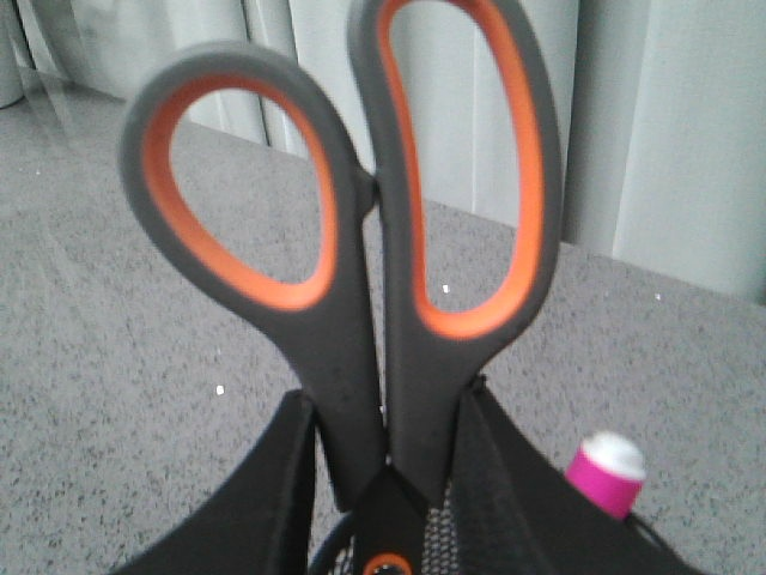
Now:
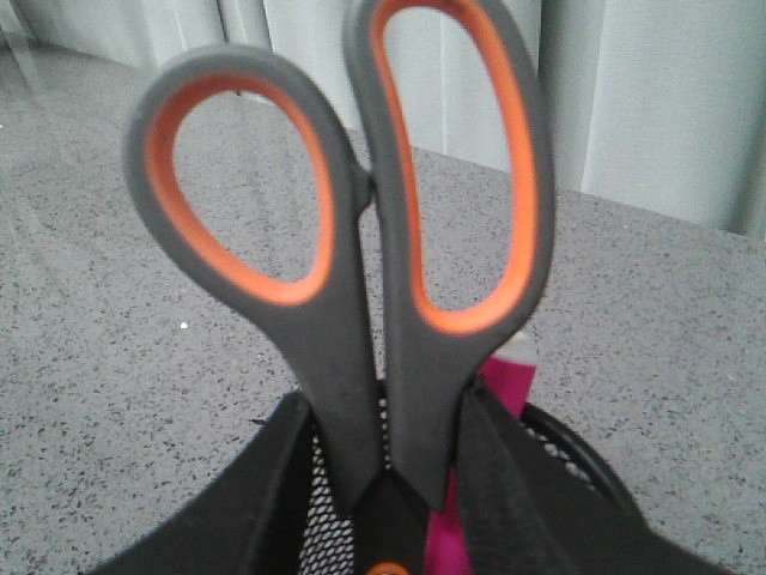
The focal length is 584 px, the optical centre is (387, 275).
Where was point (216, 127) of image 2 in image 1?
[247, 179]
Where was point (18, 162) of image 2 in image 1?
[56, 211]
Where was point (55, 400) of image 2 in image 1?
[95, 467]
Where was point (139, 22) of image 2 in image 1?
hidden
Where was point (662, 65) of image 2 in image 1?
[696, 143]
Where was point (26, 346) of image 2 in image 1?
[66, 408]
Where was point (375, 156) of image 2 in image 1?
moved
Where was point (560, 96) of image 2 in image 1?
[591, 164]
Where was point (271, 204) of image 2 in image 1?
[303, 261]
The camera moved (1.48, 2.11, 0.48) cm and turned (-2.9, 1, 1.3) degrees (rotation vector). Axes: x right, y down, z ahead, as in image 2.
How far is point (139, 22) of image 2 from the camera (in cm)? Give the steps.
Match in image 1: hidden, so can't triangulate
Depth by eye ≈ 69.0 cm
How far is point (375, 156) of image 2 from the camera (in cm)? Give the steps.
Match in image 1: it moved, so can't triangulate
Depth by eye ≈ 9.2 cm
